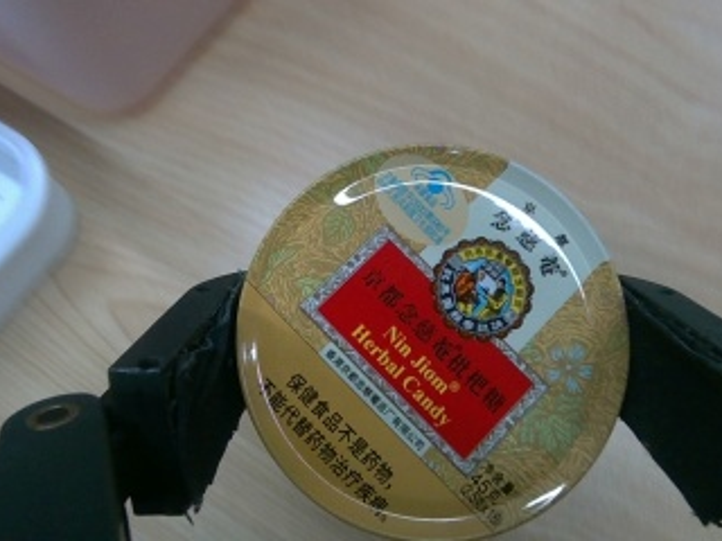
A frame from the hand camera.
Q1. How far back from point (x=118, y=411) is point (x=41, y=305) along the optical axis?
A) 4.4 inches
B) 2.3 inches
A1. A

Q2. What's the range from the camera to the red label at (x=432, y=350)?
A) 3.1 inches
B) 5.5 inches
A2. A

Q3. Who's closer to the camera, point (x=231, y=449) or point (x=43, y=418)?
A) point (x=43, y=418)
B) point (x=231, y=449)
A3. A

Q4. Say the depth of point (x=684, y=395).
A) 4.2 inches
B) 1.8 inches
C) 6.4 inches
D) 2.7 inches
A4. D

Q5. Work out which of point (x=452, y=289) and point (x=242, y=442) is closer to the camera.
A) point (x=242, y=442)
B) point (x=452, y=289)
A5. B

